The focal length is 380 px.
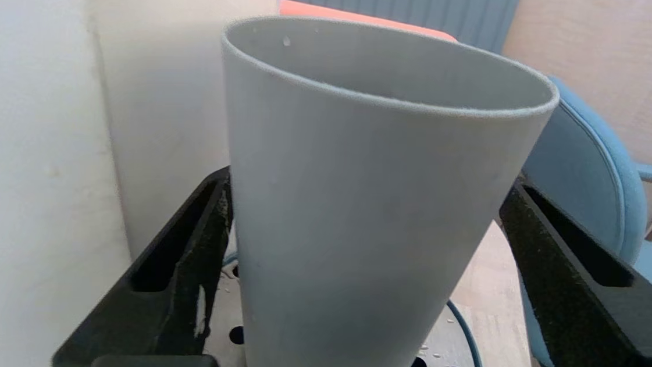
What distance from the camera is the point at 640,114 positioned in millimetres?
960

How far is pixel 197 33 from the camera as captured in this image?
0.120 m

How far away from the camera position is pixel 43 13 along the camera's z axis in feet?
0.268

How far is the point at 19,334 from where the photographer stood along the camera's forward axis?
11.0 centimetres

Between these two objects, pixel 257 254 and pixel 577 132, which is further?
pixel 577 132

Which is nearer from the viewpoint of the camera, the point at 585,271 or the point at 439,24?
the point at 585,271

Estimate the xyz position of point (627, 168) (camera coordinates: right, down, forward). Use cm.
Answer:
(41.3, -2.1, 50.5)

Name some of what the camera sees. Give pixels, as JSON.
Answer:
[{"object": "cup", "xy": [367, 212]}]

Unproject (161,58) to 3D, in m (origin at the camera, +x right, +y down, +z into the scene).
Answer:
(-0.047, -0.036, 0.109)

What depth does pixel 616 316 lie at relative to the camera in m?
0.072

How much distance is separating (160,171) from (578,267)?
0.119 m

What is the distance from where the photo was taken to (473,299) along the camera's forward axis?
0.858ft

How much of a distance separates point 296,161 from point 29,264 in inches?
3.31

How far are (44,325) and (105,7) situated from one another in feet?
0.303

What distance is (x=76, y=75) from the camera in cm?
9.0

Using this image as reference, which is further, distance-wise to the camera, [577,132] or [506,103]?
[577,132]

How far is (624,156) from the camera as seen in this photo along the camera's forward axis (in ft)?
1.694

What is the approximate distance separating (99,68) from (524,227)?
0.119 m
